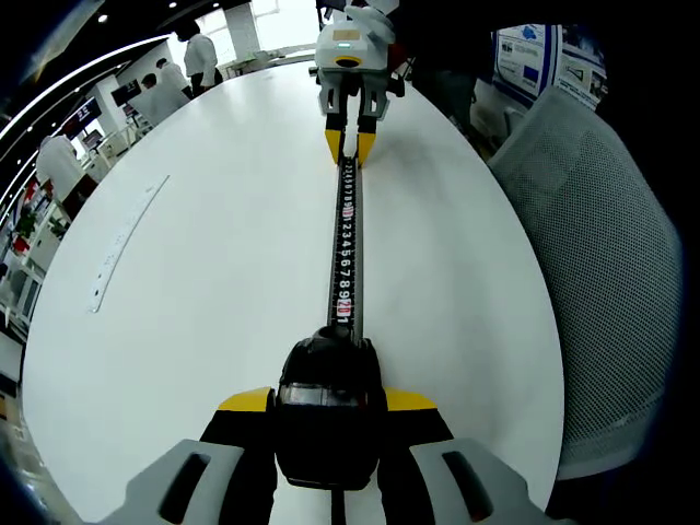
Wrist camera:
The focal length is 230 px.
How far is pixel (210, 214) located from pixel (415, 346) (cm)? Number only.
28
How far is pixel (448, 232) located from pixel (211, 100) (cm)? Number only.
116
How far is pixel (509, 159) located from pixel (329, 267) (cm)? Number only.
31
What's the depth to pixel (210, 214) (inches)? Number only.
10
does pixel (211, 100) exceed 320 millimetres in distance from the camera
yes
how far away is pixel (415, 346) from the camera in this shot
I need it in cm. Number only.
16
